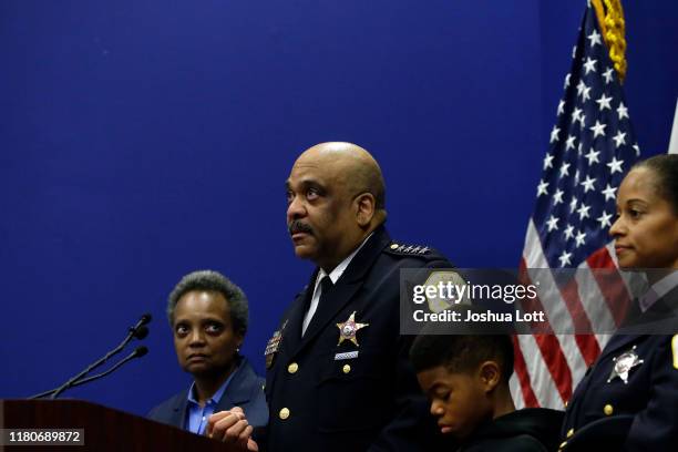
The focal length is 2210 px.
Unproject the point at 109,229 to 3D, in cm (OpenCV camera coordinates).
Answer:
(-93, 2, 895)

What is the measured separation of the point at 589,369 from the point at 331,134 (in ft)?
13.1

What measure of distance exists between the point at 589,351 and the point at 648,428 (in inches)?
127

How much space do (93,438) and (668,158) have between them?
1.61 metres

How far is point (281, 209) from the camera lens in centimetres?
885

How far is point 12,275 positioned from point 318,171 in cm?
322

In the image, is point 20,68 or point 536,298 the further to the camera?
point 20,68

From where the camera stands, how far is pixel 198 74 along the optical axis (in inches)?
359

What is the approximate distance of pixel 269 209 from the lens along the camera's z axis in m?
8.87

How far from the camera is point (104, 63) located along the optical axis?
916 centimetres

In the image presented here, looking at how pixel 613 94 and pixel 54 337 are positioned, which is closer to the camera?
pixel 613 94

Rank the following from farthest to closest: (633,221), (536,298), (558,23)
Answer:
(558,23) > (536,298) > (633,221)

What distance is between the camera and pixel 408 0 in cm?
904

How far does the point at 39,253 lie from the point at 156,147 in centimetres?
64

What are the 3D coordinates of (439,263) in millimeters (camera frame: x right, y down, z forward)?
(259, 96, 5699)

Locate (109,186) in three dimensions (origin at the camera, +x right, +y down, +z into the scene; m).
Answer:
(-0.94, -0.16, 9.01)

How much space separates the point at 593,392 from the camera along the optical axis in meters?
4.62

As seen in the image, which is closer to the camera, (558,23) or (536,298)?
(536,298)

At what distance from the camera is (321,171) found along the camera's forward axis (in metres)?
6.02

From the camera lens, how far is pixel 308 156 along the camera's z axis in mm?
6102

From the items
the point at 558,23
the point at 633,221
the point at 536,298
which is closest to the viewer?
the point at 633,221

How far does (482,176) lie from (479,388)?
154 inches

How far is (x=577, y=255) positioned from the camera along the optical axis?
7.45 metres
